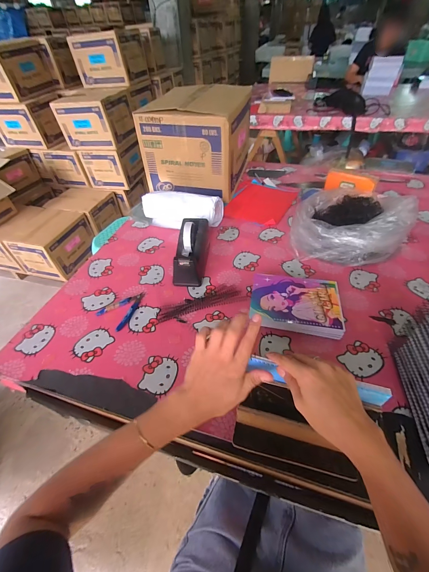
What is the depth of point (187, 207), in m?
0.836
